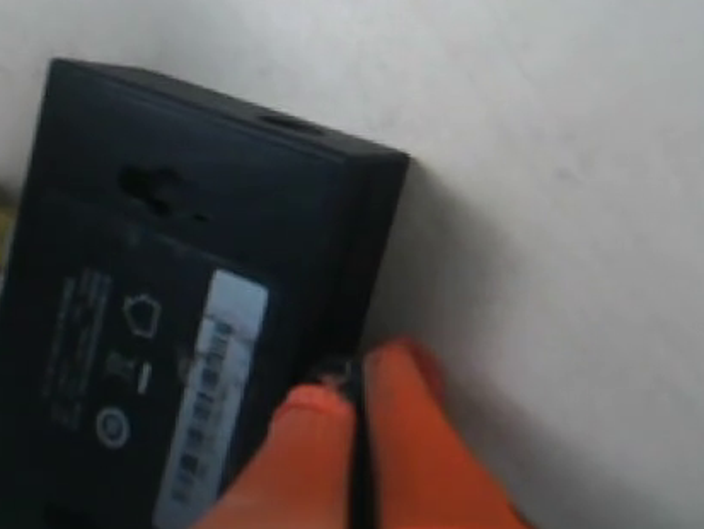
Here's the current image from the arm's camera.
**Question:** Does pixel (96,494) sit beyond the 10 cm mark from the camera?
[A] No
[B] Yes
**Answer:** [B]

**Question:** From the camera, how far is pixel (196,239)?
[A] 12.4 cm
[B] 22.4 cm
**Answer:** [A]

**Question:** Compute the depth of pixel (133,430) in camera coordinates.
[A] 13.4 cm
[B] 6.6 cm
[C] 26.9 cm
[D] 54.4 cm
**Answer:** [A]

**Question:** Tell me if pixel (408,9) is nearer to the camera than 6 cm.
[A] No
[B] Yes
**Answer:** [A]

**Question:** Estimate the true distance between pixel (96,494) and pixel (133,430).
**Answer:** 1.4 cm.

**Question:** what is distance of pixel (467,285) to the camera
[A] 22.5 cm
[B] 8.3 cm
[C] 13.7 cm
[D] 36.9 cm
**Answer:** [C]

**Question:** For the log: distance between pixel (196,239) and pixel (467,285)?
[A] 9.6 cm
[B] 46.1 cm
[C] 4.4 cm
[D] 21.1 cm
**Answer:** [C]

